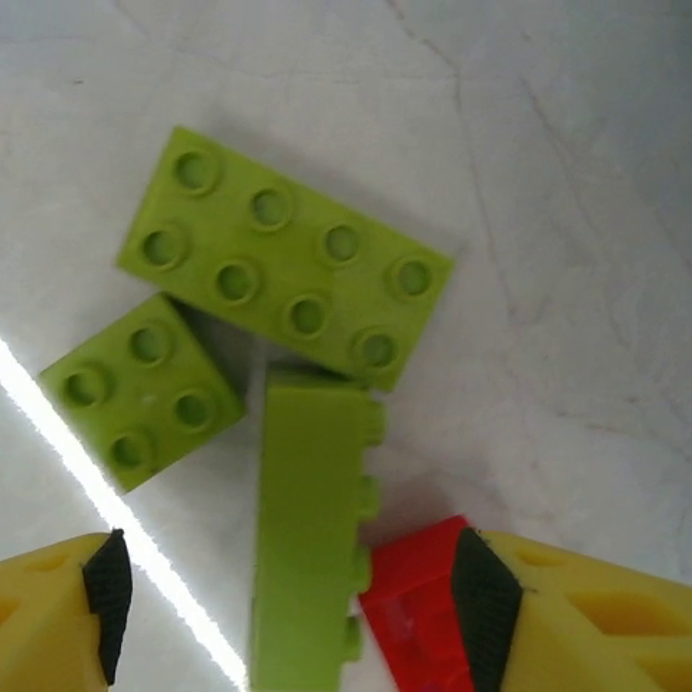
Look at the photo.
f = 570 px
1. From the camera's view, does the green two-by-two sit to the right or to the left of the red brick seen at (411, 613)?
left
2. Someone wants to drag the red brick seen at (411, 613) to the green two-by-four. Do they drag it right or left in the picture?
left
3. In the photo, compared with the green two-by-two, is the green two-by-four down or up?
up
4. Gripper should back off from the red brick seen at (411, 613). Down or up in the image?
up
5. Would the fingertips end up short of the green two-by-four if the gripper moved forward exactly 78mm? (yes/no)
no
